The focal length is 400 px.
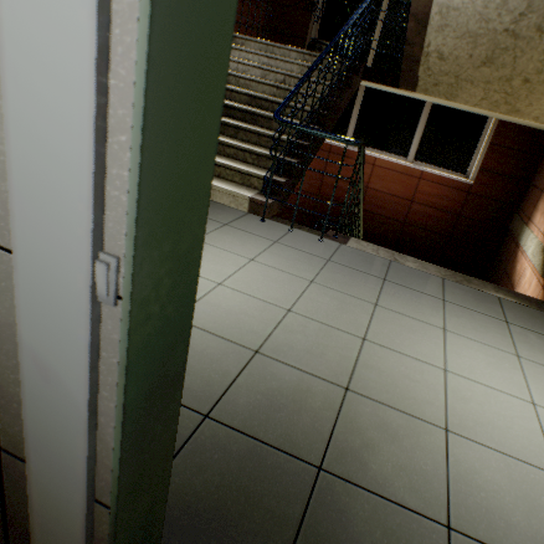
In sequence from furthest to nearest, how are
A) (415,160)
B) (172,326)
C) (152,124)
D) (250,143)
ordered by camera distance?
(415,160), (250,143), (172,326), (152,124)

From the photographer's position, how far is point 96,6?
0.45 metres

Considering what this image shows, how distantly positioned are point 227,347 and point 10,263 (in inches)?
58.4

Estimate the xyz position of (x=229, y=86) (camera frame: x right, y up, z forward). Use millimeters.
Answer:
(-540, 2453, 5212)

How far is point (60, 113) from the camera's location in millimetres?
522

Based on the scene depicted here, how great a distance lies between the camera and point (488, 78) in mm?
4588

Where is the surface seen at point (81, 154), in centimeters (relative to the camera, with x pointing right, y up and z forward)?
(-24, 15, 53)

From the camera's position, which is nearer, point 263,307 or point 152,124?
point 152,124

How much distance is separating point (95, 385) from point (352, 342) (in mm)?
1837

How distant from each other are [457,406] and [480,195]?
22.4 ft

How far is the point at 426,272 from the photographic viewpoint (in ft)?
11.8

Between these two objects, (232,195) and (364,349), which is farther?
(232,195)

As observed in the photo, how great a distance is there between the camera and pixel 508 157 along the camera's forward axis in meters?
7.16

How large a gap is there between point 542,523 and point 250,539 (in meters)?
1.14

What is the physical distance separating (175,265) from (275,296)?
6.49 feet

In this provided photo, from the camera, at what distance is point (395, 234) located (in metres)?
8.52

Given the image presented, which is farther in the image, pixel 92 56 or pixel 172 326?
pixel 172 326

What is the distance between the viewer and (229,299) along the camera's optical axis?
2522 millimetres

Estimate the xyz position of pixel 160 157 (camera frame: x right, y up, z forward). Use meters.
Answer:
(-0.15, 0.16, 0.57)

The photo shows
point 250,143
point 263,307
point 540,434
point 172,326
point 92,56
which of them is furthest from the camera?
point 250,143

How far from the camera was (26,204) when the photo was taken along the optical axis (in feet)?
1.97

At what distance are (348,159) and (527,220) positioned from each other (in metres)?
3.67

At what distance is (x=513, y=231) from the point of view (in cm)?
710
